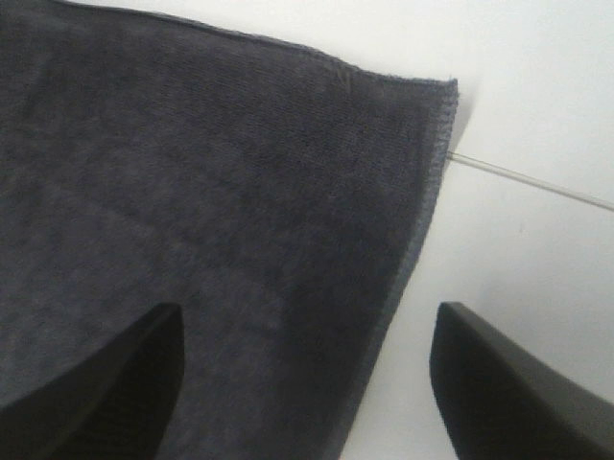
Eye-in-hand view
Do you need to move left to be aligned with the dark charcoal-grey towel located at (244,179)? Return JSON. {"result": true}
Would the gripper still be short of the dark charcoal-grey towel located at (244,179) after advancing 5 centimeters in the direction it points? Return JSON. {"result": true}
